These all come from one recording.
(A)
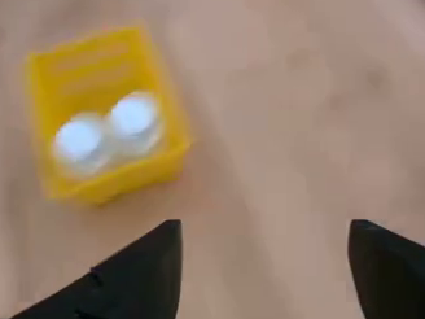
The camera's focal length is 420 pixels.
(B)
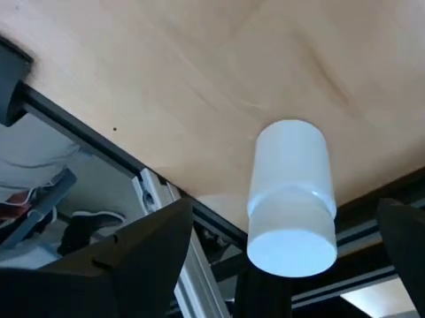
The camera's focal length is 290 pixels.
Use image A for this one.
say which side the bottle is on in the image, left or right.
left
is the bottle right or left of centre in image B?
right
